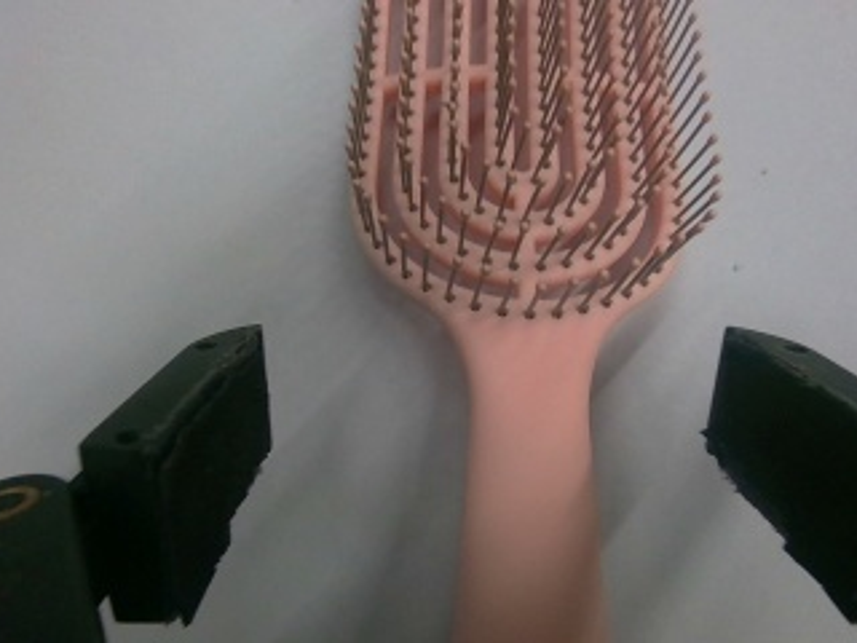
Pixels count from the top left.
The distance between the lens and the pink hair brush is 118 millimetres.
